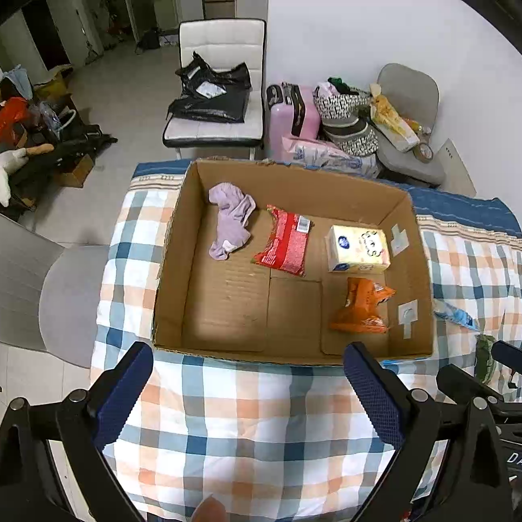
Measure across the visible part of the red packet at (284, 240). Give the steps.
True size ≈ 9.1 cm
Opposite edges: (277, 270), (292, 213)
Size in the image = √((292 - 277)² + (270 - 213)²) = 59 px
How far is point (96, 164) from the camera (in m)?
1.374
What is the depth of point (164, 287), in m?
0.262
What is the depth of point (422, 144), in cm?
84.6
